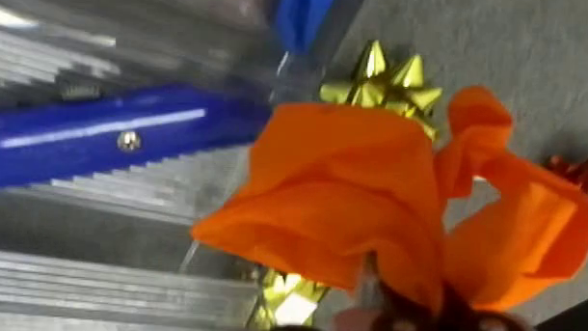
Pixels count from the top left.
Query: Tell me how much more distant the spot at (473,52) is than the spot at (488,321).
Result: 218 mm.
Query: Report the depth value at the spot at (467,74).
Result: 352 mm.
Query: Who is nearer to the camera, the spot at (367,137) or the spot at (304,44)?
Result: The spot at (367,137).
